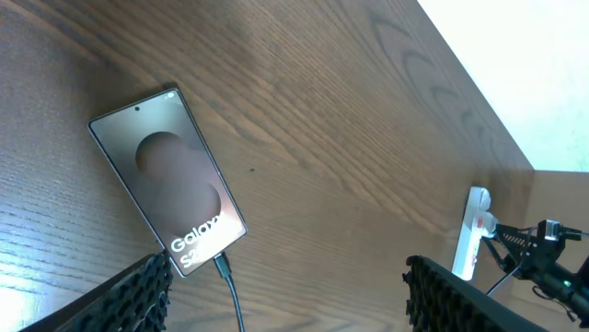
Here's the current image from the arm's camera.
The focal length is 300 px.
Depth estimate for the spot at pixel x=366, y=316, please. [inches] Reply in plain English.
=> In camera coordinates, the spot at pixel x=366, y=316 has a depth of 18.7 in.
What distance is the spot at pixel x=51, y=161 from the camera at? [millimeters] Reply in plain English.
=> In camera coordinates, the spot at pixel x=51, y=161 has a depth of 223 mm.
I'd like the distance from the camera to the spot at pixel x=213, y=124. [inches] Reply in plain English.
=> The spot at pixel x=213, y=124 appears at a camera distance of 11.8 in.
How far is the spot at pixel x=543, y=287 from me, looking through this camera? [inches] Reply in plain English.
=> The spot at pixel x=543, y=287 is at a depth of 21.5 in.
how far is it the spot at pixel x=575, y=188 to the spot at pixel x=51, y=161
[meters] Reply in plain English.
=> The actual distance between the spot at pixel x=575, y=188 and the spot at pixel x=51, y=161 is close to 1.228 m.
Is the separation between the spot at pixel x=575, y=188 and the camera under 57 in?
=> yes
